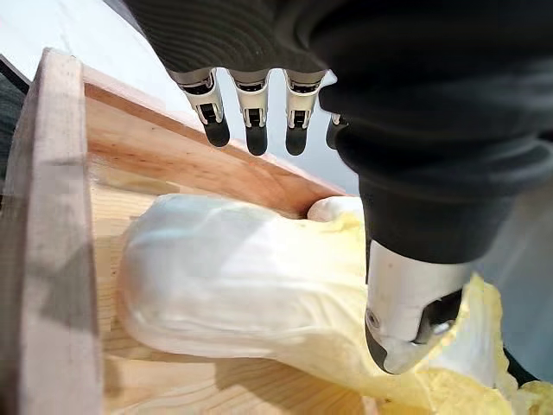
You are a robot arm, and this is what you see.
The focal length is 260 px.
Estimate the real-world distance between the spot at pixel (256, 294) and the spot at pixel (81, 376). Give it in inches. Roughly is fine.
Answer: 3 inches
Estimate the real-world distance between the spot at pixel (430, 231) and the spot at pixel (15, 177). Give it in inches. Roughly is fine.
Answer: 7 inches
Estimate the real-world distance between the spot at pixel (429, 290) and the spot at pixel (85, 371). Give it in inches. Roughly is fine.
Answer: 4 inches
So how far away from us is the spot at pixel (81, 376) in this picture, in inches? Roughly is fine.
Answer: 3 inches
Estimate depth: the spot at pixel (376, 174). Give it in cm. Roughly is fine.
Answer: 6 centimeters
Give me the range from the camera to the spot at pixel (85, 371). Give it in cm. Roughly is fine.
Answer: 7 centimeters
